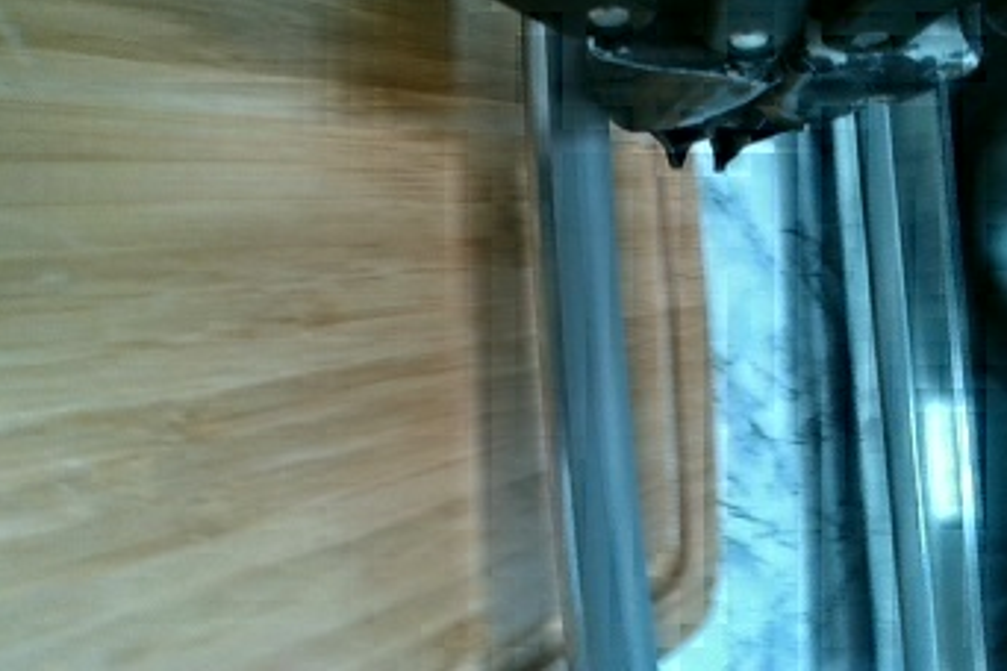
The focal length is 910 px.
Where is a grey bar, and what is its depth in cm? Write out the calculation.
Location: (610, 634)
Endpoints: (551, 350), (624, 344)
Size in the image = sqrt((624 - 551)**2 + (350 - 344)**2) = 73 px
Real size ~ 1.4 cm
Depth = focal length * real size / size in the image = 910 * 1.4 / 73 = 17.5 cm
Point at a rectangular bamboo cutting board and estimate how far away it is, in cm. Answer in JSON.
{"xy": [225, 404], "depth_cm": 14.1}
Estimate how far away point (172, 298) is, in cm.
13.6
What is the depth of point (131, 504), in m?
0.13
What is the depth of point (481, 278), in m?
0.18
